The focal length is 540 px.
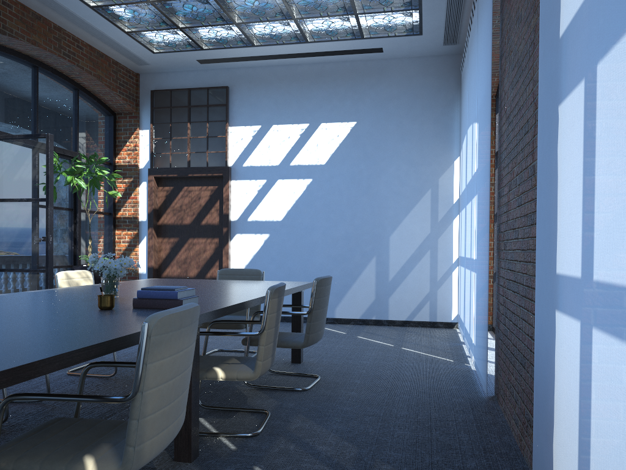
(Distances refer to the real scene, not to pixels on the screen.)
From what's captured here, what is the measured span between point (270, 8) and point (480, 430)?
5.31 metres

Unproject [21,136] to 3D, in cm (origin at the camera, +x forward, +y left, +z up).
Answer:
(636, 343, 141)

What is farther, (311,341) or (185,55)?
(185,55)

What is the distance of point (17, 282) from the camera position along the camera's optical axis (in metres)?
6.44

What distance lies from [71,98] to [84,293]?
515 centimetres

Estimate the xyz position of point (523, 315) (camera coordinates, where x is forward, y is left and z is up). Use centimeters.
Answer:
(308, -120, -33)

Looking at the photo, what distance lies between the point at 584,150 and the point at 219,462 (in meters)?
2.32

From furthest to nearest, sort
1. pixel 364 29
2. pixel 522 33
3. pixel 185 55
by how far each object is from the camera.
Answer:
pixel 185 55, pixel 364 29, pixel 522 33

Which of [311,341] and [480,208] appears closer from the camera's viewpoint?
[311,341]

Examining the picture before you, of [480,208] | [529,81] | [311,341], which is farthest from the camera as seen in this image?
[480,208]

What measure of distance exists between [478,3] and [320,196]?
3.74m

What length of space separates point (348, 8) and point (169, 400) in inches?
225

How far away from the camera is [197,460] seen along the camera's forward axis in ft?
9.62

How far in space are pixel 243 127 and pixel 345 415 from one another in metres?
5.91

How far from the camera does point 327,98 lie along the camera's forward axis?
8.30 meters

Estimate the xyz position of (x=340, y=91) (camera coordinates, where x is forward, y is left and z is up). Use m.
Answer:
(8.26, -0.41, 2.51)

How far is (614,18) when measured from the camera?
141 centimetres

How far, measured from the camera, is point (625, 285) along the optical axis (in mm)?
1305

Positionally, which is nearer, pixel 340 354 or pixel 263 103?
pixel 340 354

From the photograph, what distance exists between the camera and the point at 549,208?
213 cm

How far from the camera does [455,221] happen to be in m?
7.93

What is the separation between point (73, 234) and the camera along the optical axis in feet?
26.2

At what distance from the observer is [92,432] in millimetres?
2180
